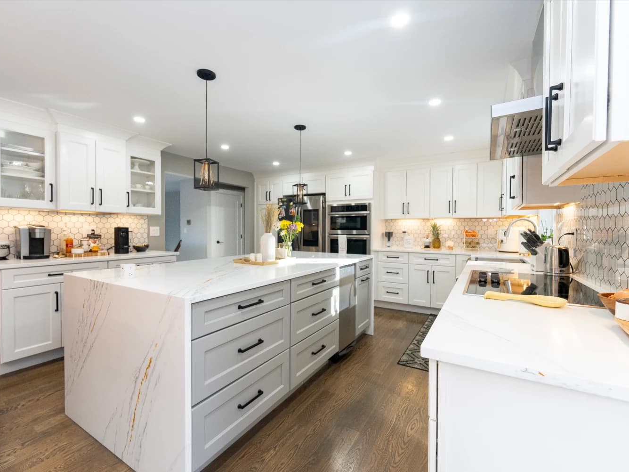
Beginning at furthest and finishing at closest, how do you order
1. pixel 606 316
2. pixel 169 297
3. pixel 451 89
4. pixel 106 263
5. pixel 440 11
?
pixel 106 263, pixel 451 89, pixel 440 11, pixel 169 297, pixel 606 316

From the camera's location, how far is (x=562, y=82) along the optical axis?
87 centimetres

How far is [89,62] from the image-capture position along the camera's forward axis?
6.80 feet

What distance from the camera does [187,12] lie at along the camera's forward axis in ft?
5.36

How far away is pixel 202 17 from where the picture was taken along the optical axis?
1673 mm

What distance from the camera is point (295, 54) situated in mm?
2027

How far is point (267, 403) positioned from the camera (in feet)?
5.87

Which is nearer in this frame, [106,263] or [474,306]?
[474,306]

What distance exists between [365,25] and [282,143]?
237 cm

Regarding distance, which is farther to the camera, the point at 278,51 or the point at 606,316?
the point at 278,51

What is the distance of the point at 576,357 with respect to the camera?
0.68m

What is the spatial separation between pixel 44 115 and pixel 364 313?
12.4 ft

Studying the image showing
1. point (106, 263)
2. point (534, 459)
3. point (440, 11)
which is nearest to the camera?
point (534, 459)

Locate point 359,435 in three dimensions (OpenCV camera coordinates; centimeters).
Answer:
(27, 118, 180)

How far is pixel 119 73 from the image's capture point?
2.23 meters

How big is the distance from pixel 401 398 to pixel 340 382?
473 mm

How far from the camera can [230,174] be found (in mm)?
5449

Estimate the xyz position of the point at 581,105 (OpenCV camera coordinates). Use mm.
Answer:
(611, -299, 704)

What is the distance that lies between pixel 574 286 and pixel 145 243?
4404 millimetres

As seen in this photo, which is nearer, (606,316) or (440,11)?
(606,316)

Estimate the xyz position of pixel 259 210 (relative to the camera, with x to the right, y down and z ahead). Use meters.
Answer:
(-1.08, -0.50, 5.90)

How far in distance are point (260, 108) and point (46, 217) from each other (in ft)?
8.38

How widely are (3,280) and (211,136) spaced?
2.41m
